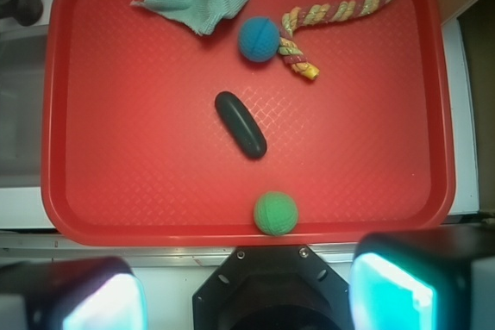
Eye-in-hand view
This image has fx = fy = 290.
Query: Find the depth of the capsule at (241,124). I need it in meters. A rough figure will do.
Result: 0.27 meters
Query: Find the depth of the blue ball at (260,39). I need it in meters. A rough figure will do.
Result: 0.26 meters
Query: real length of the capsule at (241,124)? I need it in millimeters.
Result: 72 millimeters
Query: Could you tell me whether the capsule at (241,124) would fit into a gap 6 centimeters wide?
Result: Yep
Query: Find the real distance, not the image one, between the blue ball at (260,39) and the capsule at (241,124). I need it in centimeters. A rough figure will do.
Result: 8 centimeters
